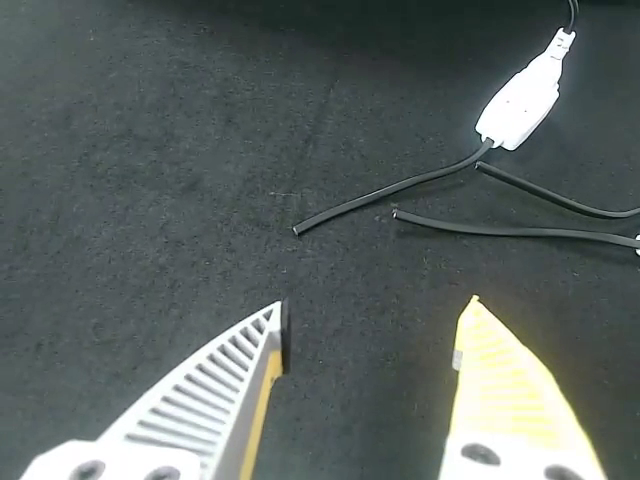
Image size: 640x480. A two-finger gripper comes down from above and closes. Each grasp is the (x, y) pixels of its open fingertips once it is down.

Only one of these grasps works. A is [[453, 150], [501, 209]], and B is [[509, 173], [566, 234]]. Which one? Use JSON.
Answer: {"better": "A", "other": "slips"}

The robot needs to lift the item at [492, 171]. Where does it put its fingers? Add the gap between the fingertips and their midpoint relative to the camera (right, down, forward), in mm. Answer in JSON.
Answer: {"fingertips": [[470, 157], [493, 200]], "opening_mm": 30, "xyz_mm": [96, -32, 255]}

